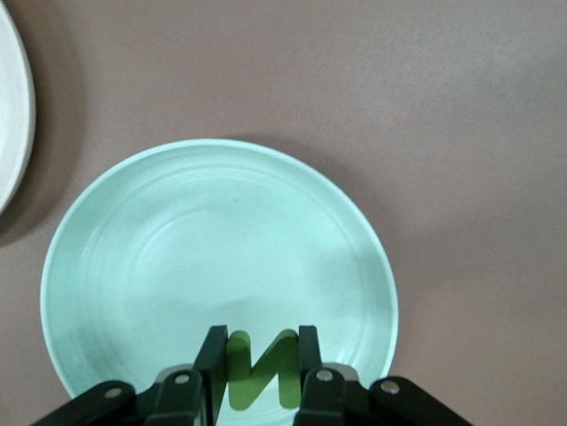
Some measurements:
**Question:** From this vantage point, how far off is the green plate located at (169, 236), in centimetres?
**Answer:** 22.6 cm or so.

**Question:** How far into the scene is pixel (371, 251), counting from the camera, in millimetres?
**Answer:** Its depth is about 201 mm.

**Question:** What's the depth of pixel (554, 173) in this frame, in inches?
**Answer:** Around 8.4 in.

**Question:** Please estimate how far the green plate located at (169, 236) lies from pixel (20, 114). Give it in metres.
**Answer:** approx 0.103 m

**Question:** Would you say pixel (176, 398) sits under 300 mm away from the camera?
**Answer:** Yes.

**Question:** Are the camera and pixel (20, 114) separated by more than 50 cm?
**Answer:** No.

